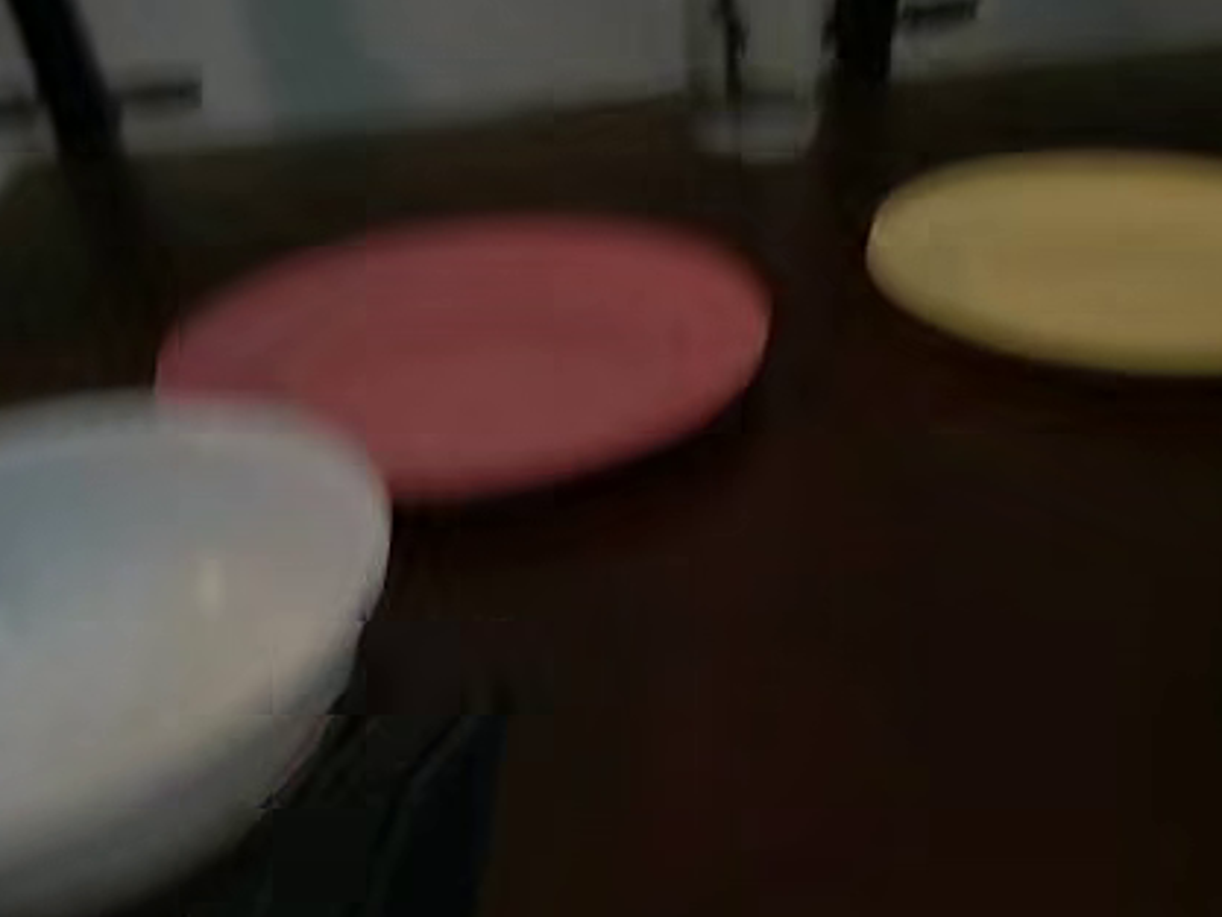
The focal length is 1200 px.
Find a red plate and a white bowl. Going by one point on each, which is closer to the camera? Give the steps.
Red plate: at (502, 355), depth ≈ 44.3 cm
White bowl: at (86, 610), depth ≈ 28.2 cm
Comparison: 28.2 < 44.3
Answer: white bowl
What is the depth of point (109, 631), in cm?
28.1
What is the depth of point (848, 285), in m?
0.489
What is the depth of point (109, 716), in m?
0.270
